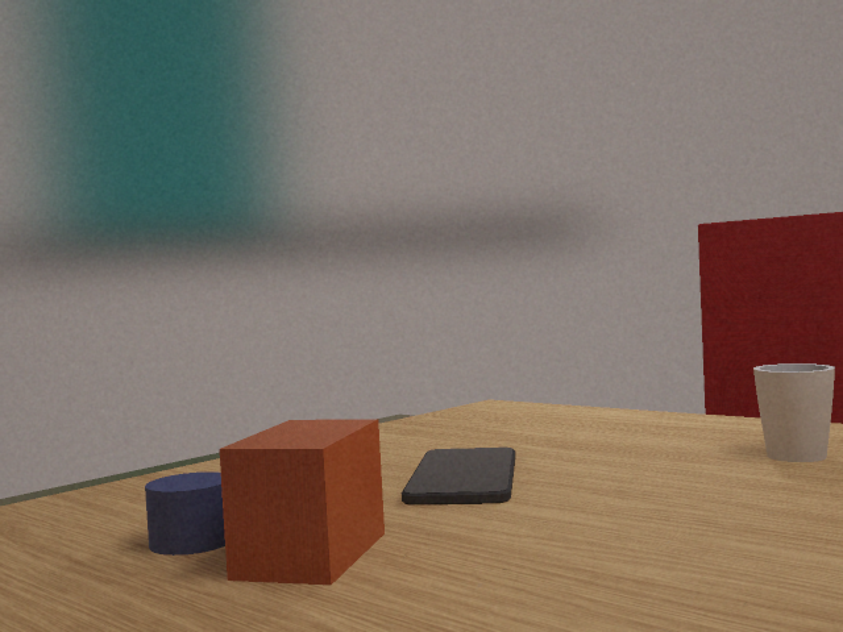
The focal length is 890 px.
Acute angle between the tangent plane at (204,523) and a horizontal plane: 90 degrees
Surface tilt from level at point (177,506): 90 degrees
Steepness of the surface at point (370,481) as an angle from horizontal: 90 degrees
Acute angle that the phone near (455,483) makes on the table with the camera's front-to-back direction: 8 degrees
